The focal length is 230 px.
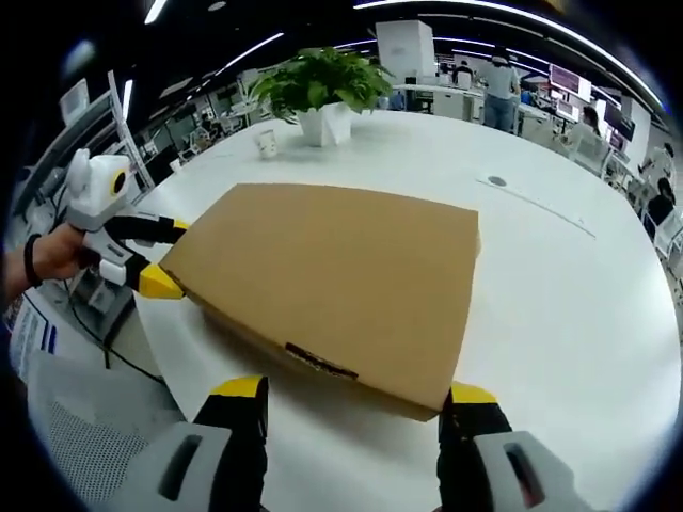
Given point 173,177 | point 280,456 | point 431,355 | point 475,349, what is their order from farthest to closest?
1. point 173,177
2. point 475,349
3. point 280,456
4. point 431,355

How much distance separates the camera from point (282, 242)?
151 millimetres

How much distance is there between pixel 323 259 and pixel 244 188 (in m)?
0.184

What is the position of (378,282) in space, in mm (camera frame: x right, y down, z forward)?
(14, 3, 116)

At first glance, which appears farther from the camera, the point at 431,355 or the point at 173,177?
the point at 173,177

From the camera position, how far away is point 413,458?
0.425ft

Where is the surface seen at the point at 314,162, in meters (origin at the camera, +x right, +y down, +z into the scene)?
(-0.090, -0.277, 0.492)

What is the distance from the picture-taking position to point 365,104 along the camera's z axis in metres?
0.492

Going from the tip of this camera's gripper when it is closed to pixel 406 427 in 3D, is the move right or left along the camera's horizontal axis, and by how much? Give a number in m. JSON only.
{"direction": "right", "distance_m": 0.033}

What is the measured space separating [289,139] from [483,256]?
78.0cm

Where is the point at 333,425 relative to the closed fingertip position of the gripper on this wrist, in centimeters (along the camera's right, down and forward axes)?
(-2.6, 6.7, 2.9)

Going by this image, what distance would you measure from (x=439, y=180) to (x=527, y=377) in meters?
0.352

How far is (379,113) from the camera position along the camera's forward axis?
834 millimetres

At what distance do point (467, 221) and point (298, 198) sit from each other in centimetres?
14.0

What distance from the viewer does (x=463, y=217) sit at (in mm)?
140

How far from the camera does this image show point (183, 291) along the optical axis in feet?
0.538

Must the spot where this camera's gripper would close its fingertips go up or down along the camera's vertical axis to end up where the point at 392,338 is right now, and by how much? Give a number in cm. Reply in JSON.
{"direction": "up", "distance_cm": 2.8}

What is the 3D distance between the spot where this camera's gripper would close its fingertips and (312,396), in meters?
0.082

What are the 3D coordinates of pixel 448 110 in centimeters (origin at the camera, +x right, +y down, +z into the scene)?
(127.5, -218.3, 215.3)

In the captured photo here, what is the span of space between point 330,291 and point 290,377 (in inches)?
4.69

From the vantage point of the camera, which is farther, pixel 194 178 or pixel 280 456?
pixel 194 178

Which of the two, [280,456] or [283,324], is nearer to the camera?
[283,324]

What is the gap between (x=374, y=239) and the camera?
0.452 ft

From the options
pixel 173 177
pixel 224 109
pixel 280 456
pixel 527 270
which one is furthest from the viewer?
pixel 224 109

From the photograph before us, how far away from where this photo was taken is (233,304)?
13.1cm

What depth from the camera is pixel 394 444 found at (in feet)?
0.459

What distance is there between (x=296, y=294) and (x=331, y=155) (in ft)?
1.644
